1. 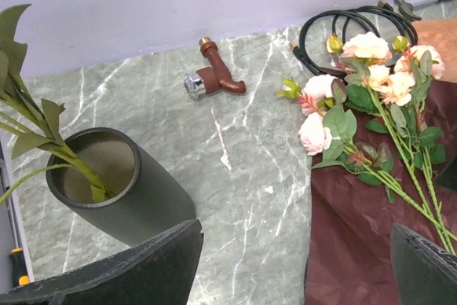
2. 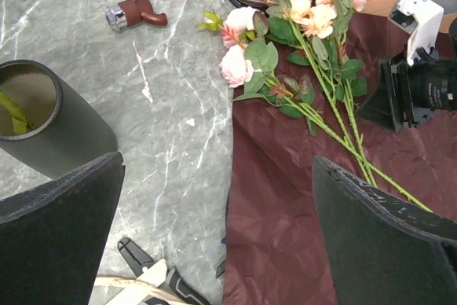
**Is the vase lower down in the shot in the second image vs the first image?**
No.

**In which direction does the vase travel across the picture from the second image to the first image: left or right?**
Right.

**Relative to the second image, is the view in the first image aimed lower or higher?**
Higher.

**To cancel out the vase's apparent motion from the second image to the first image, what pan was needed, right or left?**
Right.

